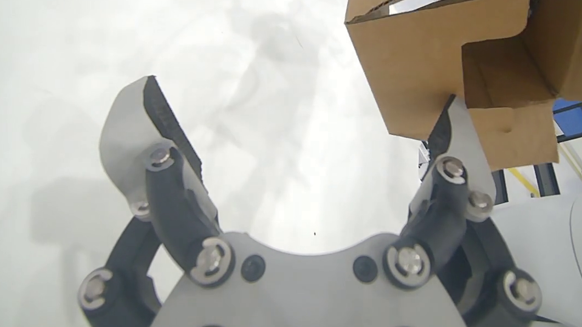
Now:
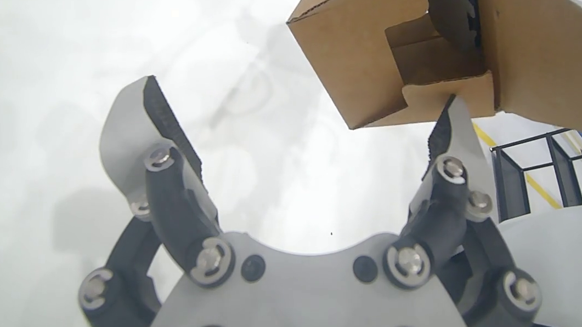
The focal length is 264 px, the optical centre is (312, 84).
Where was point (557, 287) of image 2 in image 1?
[538, 276]
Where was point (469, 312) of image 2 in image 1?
on the gripper
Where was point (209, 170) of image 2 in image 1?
hidden
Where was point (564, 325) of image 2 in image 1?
[546, 313]
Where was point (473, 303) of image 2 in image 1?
on the gripper
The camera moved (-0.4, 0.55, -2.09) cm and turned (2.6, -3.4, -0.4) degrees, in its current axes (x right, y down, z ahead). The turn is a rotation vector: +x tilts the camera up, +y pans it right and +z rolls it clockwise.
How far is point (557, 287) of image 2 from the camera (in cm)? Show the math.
Match in image 1: (538, 276)
Lens distortion: too large to triangulate
Depth ≈ 34.1 cm
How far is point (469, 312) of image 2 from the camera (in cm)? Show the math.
Match in image 1: it moves with the camera, so can't triangulate
Depth ≈ 6.2 cm
